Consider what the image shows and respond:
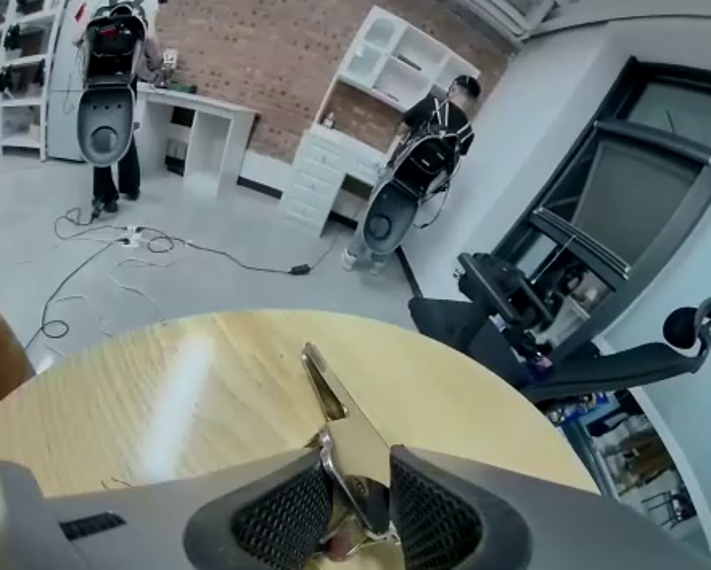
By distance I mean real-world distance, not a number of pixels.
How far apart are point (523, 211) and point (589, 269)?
64.8cm

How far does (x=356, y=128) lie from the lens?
2.110m

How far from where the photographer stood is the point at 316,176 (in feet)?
5.841

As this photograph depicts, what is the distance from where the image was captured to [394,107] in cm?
190.0

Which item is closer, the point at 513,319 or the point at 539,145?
the point at 513,319

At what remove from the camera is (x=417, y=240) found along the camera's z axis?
7.400 feet

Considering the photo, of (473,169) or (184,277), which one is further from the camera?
(473,169)

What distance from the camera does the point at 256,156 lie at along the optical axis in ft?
6.990

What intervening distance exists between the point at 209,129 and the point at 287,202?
91.1 centimetres

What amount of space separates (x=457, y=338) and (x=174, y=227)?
165.7 cm

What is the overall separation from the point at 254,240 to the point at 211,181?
88.5 centimetres

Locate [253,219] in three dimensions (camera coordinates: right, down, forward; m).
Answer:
(-0.785, -0.517, 1.822)

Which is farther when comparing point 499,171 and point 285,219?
point 285,219

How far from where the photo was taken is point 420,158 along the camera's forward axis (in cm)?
137.1

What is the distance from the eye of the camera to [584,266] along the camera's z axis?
105.0 centimetres

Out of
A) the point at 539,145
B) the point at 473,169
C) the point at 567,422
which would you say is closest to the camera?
the point at 567,422

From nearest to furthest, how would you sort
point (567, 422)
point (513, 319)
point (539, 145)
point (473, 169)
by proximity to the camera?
point (513, 319), point (567, 422), point (539, 145), point (473, 169)

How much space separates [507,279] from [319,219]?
1467 millimetres

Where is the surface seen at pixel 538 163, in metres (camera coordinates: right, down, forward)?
(1.158, -0.834, 1.301)

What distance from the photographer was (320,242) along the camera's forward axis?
2015 millimetres

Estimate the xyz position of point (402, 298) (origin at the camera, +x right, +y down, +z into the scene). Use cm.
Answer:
(37.7, 10.5, 190.8)

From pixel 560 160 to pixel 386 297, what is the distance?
5.148 feet

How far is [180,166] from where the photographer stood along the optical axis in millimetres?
1924
